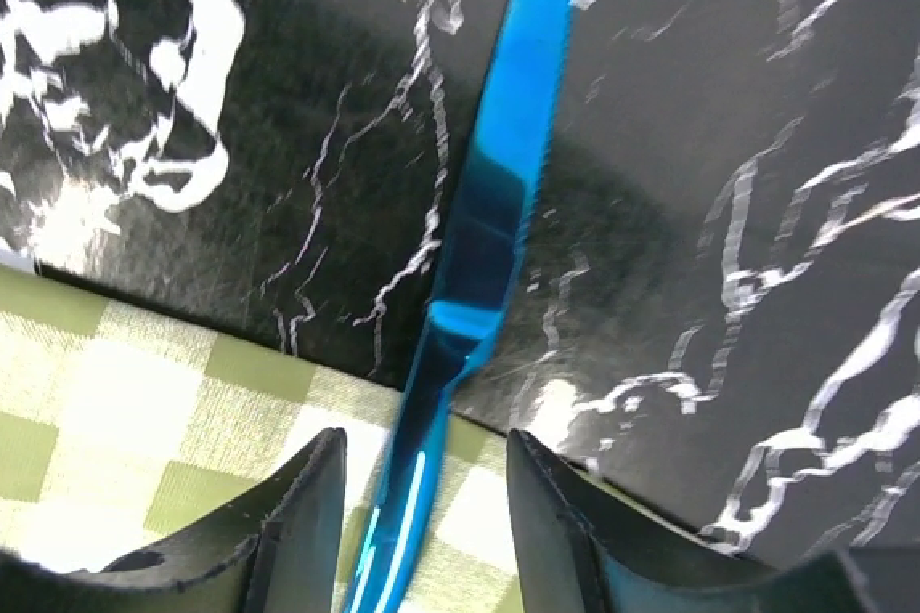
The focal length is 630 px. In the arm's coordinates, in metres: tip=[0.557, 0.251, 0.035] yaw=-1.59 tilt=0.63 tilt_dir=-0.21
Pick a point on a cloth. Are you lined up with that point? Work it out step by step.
Cloth: pixel (84, 422)
Going straight down, the gripper lands at: (416, 419)
Gap right in the picture ~ -0.081 m
Gap up in the picture ~ 0.005 m
Picture right, in the arm's axes = (cos(yaw), sin(yaw)) = (cos(-1.59), sin(-1.59)) = (-0.019, -1.000)
Picture up, in the arm's axes = (-sin(yaw), cos(yaw)) = (1.000, -0.019)
Move = gap right * picture right + gap up * picture up = -0.081 * (-0.019, -1.000) + 0.005 * (1.000, -0.019) = (0.007, 0.081) m
Target = tip + move = (0.557, 0.251) + (0.007, 0.081) = (0.564, 0.332) m
Distance to move = sqrt(0.007**2 + 0.081**2) = 0.081 m
Lined up (within 0.02 m)? 0.081 >= 0.02, so no
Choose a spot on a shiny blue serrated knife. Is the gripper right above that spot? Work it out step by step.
Shiny blue serrated knife: pixel (492, 209)
Going straight down, the gripper lands at: (416, 419)
Gap right in the picture ~ 0.020 m
Gap up in the picture ~ 0.053 m
Picture right, in the arm's axes = (cos(yaw), sin(yaw)) = (cos(-1.59), sin(-1.59)) = (-0.019, -1.000)
Picture up, in the arm's axes = (-sin(yaw), cos(yaw)) = (1.000, -0.019)
Move = gap right * picture right + gap up * picture up = 0.020 * (-0.019, -1.000) + 0.053 * (1.000, -0.019) = (0.053, -0.021) m
Target = tip + move = (0.557, 0.251) + (0.053, -0.021) = (0.610, 0.230) m
Distance to move = sqrt(0.053**2 + (-0.021)**2) = 0.057 m
Lined up (within 0.02 m)? 0.057 >= 0.02, so no
